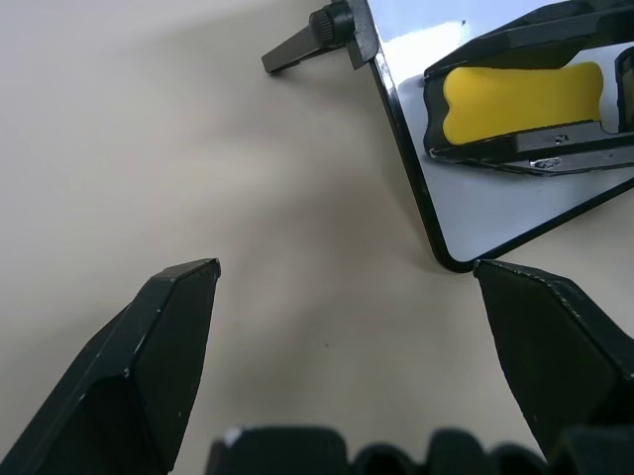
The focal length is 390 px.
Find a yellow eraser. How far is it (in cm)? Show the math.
Location: (491, 103)
Edges: (521, 70), (524, 130)
Span in pixels = sqrt((524 - 521)^2 + (130 - 70)^2) = 60 px
Actual span ≈ 2.0 cm
Depth = focal length * actual span / span in pixels = 390 * 2.0 / 60 = 13.0 cm
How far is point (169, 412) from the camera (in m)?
0.070
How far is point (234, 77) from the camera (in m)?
0.142
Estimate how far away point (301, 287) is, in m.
0.139
